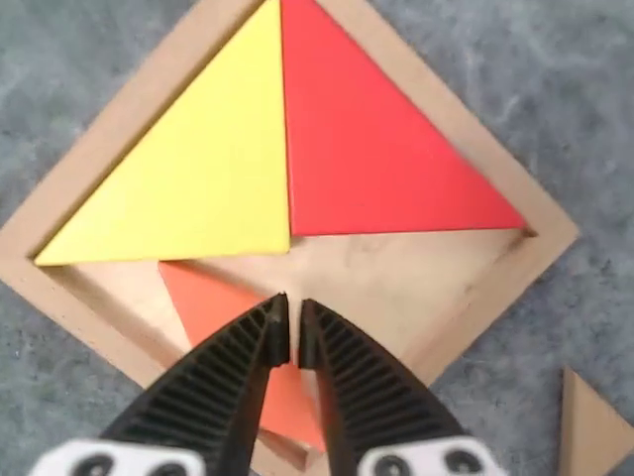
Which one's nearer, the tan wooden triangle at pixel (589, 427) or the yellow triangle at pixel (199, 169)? The yellow triangle
